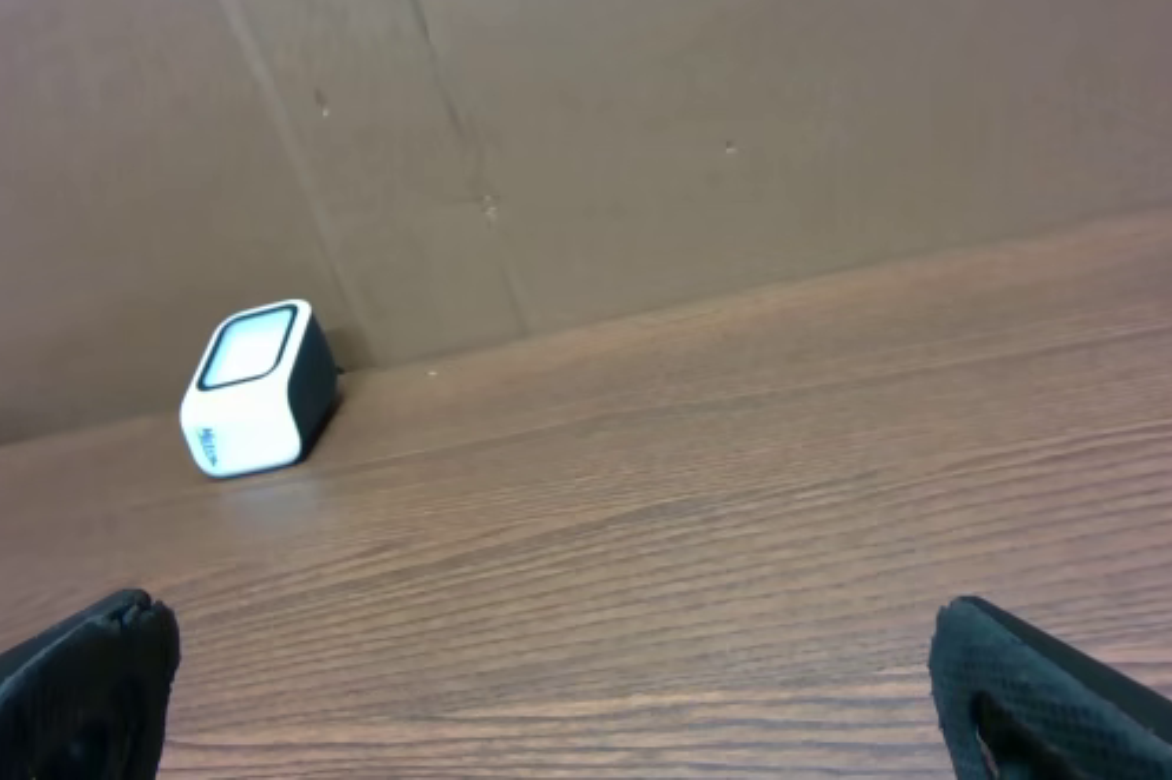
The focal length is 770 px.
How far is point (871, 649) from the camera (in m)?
0.29
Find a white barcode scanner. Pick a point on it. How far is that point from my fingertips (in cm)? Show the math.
Where the fingertips would meet: pixel (566, 632), depth ≈ 9.5 cm
White barcode scanner: pixel (258, 401), depth ≈ 54.7 cm
Ahead = object depth - fingertip depth = 54.7 - 9.5 = 45.2 cm
Right of the fingertips ≈ -22.2 cm
Down from the fingertips ≈ 0.1 cm
Total distance = √(ahead² + right² + down²) = √(45.2² + (-22.2)² + 0.1²) = 50.4 cm
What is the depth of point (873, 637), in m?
0.30
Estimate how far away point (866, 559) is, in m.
0.33
